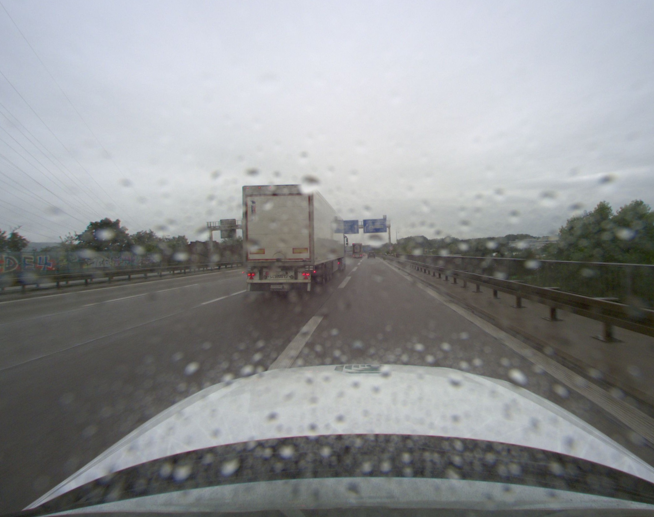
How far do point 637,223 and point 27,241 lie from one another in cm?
6532

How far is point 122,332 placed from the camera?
6641 millimetres

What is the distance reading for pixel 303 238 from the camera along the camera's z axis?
32.9 feet

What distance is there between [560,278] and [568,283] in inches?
11.6

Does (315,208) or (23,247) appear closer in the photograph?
(315,208)

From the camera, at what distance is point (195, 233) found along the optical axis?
394 inches

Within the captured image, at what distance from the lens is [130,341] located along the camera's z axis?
19.5ft

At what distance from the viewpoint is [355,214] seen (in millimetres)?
77105

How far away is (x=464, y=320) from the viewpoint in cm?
632

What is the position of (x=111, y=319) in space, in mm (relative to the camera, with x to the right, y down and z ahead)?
(-5308, 1483, 8221)

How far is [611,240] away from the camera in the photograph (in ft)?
82.8

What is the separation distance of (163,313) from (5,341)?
2821 mm

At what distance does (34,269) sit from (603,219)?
5711 cm

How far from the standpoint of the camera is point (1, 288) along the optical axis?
40.8 ft

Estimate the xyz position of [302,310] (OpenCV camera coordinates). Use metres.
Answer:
(-0.59, 1.35, 8.26)

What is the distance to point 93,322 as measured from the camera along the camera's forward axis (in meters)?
7.70

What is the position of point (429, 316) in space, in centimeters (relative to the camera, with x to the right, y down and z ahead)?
(243, 134, 698)

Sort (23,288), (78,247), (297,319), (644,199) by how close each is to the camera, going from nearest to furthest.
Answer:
(297,319)
(23,288)
(644,199)
(78,247)

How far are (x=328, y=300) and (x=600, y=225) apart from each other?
103 ft

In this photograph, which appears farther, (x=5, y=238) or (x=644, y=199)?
(x=5, y=238)

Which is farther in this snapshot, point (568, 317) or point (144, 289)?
point (144, 289)

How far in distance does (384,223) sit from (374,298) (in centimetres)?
6858

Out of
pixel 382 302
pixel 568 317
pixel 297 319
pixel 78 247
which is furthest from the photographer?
pixel 78 247
